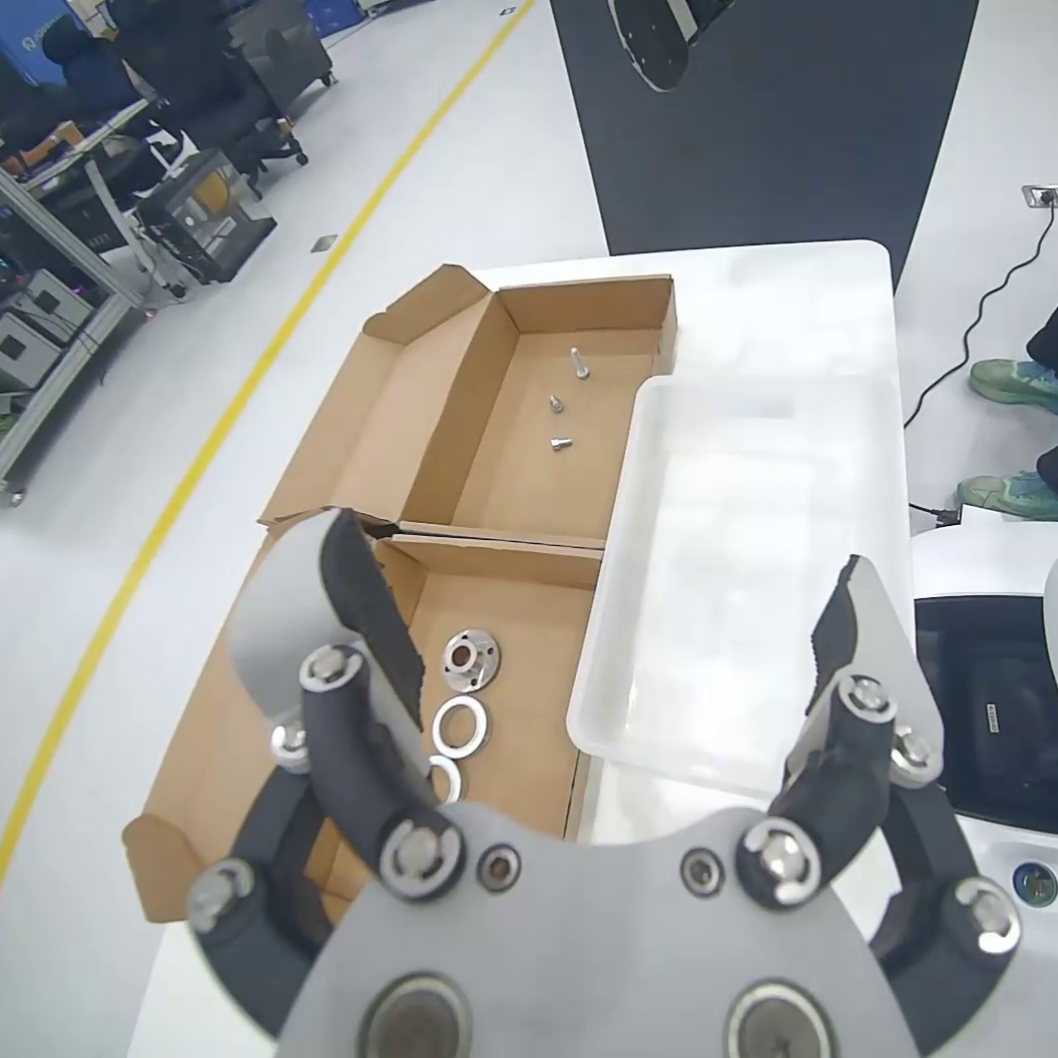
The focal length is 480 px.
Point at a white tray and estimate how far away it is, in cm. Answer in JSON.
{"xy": [747, 494], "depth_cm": 44.6}
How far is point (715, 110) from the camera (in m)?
0.93
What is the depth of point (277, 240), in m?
2.55
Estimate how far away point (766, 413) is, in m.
0.41
